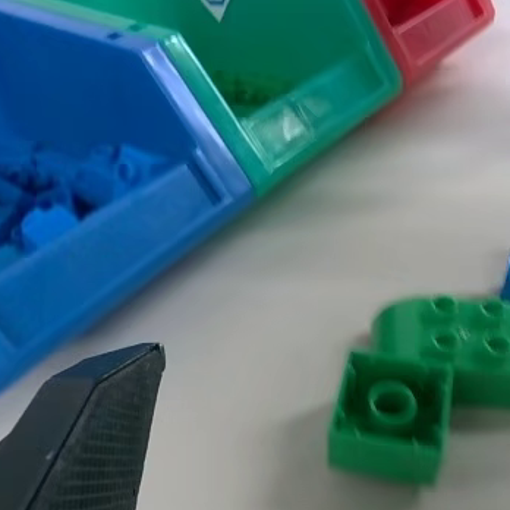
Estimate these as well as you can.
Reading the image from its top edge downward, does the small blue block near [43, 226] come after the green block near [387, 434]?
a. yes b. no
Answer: b. no
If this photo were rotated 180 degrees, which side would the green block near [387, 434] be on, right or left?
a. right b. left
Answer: b. left
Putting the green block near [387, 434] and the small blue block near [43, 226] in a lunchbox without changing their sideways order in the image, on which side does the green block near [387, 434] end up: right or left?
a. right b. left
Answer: a. right
